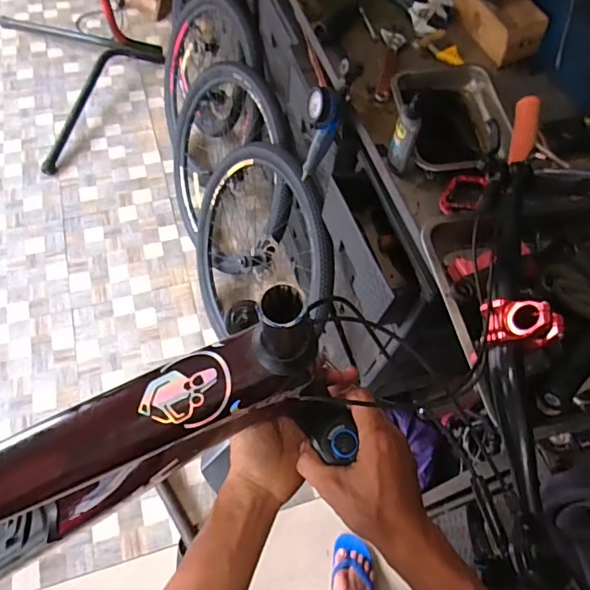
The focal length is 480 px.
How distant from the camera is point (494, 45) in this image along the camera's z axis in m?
0.958

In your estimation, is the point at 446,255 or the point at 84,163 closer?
the point at 446,255

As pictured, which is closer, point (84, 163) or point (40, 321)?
point (40, 321)

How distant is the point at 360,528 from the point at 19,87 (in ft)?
8.060

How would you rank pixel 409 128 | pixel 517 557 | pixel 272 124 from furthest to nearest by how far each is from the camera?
pixel 272 124 > pixel 409 128 > pixel 517 557

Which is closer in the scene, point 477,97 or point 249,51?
point 477,97

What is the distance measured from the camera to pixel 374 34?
100.8 centimetres

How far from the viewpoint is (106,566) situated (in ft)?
4.141

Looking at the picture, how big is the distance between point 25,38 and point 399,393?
7.851 ft

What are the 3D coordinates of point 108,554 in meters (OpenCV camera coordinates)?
(-0.492, 0.686, 1.275)

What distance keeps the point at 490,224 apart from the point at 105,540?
4.102ft

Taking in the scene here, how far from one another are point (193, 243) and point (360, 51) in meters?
0.984

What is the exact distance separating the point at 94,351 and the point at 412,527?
54.35 inches

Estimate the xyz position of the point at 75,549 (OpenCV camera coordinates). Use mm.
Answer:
(-577, 668, 1271)

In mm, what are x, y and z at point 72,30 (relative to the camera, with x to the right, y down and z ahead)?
(-1087, -1293, 2360)

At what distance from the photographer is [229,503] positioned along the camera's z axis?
1.388 ft

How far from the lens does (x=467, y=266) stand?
61.2 centimetres

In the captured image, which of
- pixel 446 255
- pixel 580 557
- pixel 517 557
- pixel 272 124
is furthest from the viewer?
pixel 272 124

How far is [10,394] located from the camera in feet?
4.825

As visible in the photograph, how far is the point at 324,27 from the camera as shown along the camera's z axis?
971 millimetres

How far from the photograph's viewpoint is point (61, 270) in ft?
5.578

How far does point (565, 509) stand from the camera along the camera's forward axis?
0.521 meters

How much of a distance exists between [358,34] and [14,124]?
1695mm
